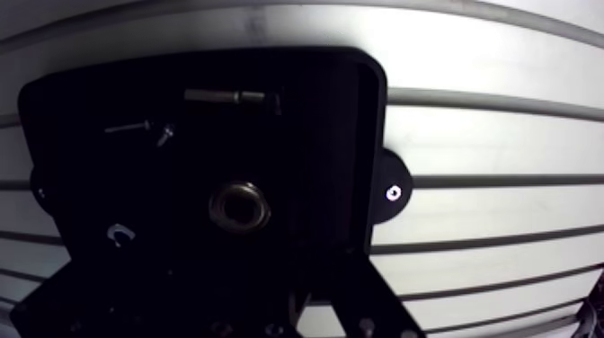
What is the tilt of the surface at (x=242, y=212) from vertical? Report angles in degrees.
about 71 degrees
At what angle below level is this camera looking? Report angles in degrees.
about 63 degrees
